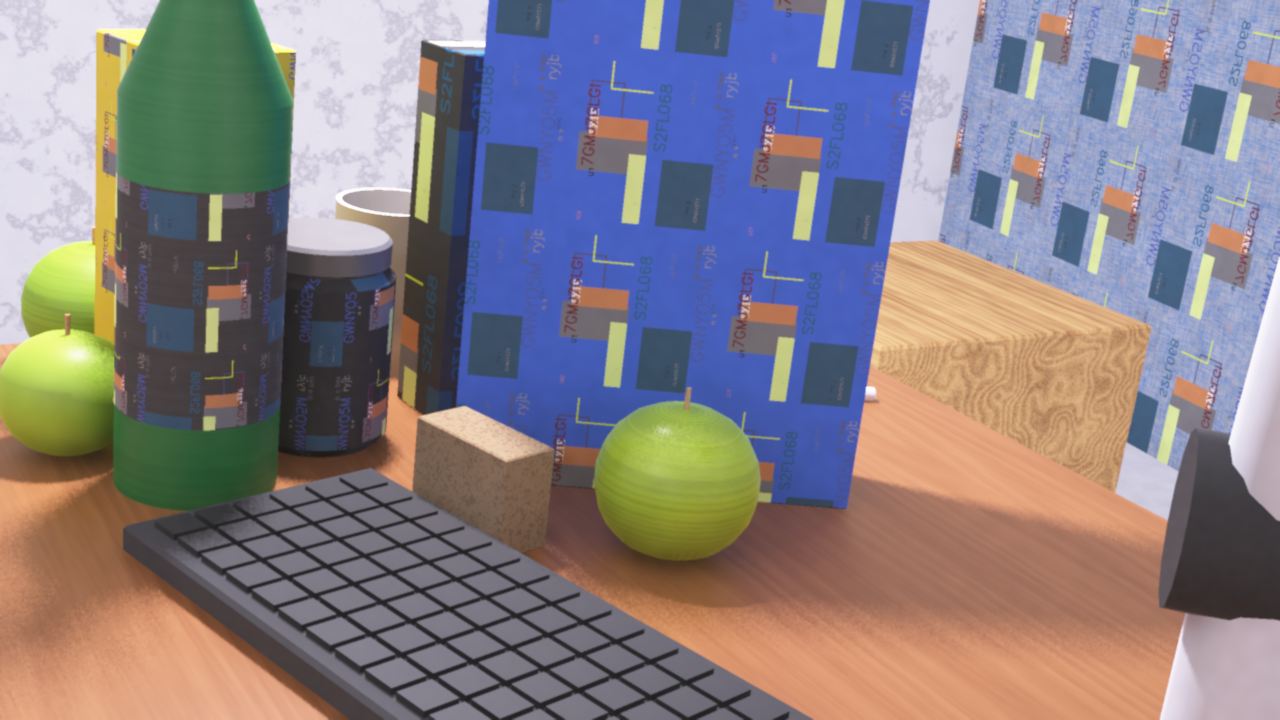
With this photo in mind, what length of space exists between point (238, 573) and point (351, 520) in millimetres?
71

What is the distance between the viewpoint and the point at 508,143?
0.757 m

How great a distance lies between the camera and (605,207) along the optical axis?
0.770 m

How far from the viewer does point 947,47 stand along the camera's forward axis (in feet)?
13.822

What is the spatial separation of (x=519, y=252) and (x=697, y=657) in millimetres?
236

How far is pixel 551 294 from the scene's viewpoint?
2.565ft

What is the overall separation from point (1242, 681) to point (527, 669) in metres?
0.251

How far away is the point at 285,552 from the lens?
0.672m

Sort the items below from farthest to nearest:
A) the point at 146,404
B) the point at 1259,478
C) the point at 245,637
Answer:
1. the point at 146,404
2. the point at 245,637
3. the point at 1259,478

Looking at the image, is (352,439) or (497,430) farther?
(352,439)

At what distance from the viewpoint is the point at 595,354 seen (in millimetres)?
793

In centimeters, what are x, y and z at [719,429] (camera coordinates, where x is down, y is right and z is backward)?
(3.1, 3.6, -72.5)

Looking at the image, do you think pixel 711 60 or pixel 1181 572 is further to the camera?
pixel 711 60

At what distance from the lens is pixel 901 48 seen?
2.473ft

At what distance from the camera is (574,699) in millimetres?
584

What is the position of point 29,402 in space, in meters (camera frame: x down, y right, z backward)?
(0.020, -0.285, -0.750)

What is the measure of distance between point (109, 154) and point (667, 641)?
0.392 metres

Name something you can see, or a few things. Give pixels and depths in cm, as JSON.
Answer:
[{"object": "box", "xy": [485, 475], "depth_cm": 72.0}, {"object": "jar", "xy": [335, 337], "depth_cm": 79.1}]
